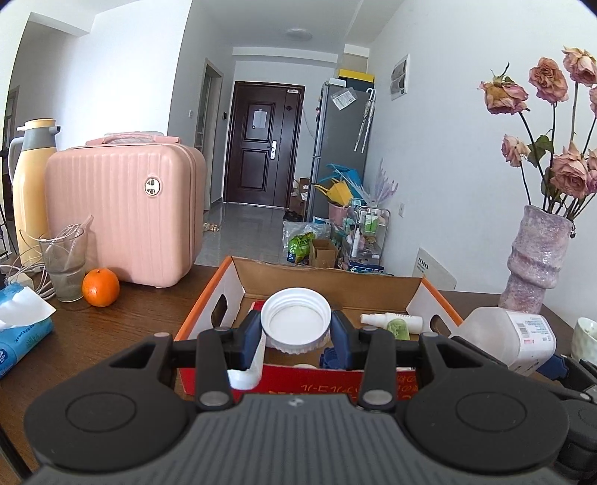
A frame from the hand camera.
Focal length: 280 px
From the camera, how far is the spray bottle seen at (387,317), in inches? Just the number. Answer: 15.4
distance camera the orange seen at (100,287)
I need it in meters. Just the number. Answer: 0.333
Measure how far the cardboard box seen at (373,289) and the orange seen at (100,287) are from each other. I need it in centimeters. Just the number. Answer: 42.9
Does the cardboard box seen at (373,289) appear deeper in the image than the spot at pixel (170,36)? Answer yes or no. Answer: No.
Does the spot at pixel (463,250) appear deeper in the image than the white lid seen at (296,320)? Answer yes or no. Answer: Yes.
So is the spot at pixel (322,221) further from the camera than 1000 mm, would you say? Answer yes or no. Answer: Yes.
